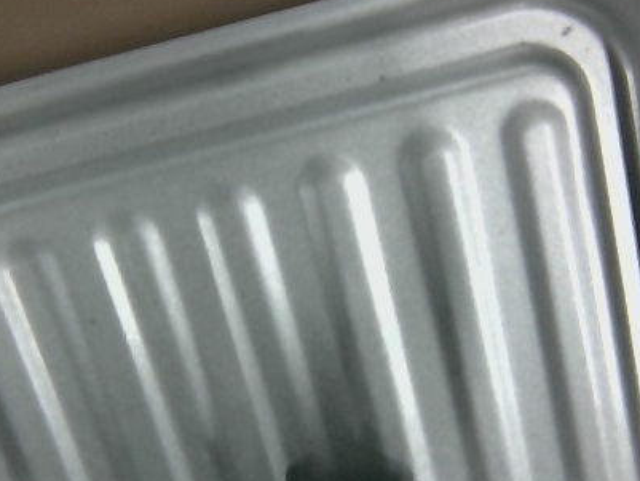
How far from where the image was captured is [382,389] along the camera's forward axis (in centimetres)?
15.2

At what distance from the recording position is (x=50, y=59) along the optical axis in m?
0.136

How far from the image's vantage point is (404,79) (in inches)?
5.52

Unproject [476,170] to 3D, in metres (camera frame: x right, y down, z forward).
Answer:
(0.030, -0.014, 0.145)

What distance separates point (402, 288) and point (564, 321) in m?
0.035

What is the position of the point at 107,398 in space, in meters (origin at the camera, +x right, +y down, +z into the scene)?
(-0.043, 0.032, 0.147)

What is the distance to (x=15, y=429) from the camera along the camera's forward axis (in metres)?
0.147

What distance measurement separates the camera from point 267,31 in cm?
13.3

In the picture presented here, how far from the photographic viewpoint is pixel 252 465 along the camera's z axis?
0.502 ft

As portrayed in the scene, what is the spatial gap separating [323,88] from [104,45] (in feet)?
0.135

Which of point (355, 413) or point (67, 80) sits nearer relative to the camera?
point (67, 80)

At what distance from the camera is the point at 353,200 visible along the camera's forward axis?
144 mm

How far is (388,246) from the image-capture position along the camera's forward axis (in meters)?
0.146

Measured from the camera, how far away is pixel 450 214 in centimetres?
14.6

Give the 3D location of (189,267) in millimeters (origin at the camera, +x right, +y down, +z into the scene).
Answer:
(-26, 5, 144)

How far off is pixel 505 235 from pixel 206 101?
6.4 centimetres

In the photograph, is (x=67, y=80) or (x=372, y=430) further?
(x=372, y=430)

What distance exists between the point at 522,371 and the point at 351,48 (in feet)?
0.244

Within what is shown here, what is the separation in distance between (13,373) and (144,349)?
26mm

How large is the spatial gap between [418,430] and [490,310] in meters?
0.029
